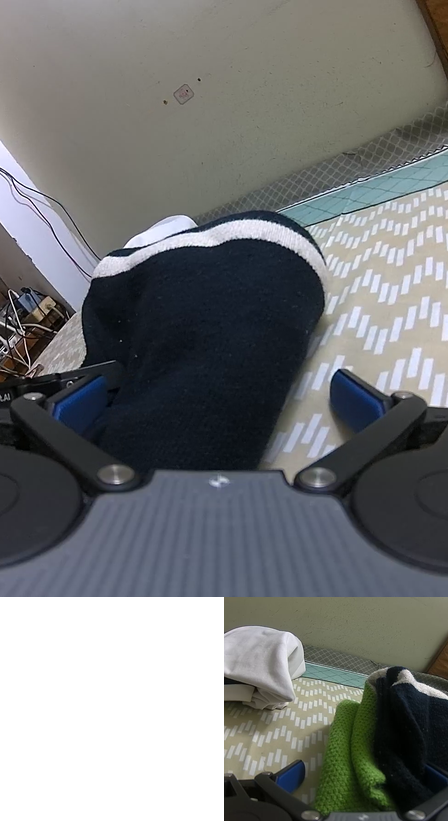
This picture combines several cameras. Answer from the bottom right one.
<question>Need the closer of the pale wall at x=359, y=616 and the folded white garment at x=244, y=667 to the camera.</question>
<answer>The folded white garment</answer>
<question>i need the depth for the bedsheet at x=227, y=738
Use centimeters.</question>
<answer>15.2 centimeters</answer>
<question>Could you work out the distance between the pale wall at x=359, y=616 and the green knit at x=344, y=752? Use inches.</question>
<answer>14.3 inches</answer>
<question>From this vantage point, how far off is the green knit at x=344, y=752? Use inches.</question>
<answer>5.0 inches</answer>
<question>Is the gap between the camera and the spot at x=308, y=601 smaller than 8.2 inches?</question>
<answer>No</answer>
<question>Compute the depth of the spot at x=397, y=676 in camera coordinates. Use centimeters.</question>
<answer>14.6 centimeters</answer>
